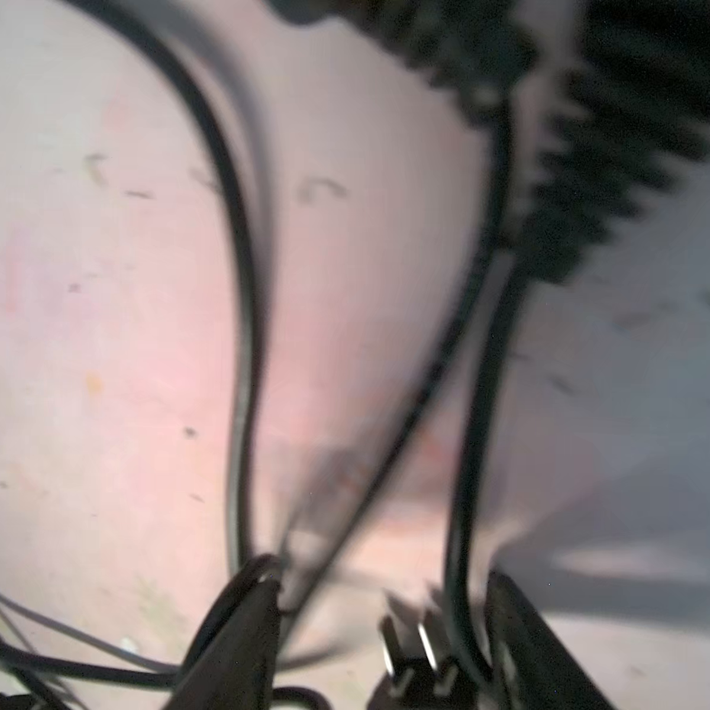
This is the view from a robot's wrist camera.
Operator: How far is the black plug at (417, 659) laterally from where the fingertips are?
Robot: right 0.013 metres
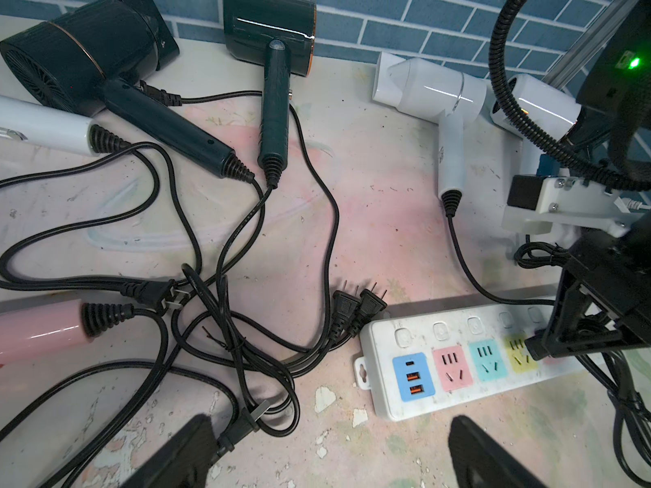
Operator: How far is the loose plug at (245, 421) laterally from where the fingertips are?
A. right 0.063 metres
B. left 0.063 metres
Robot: B.
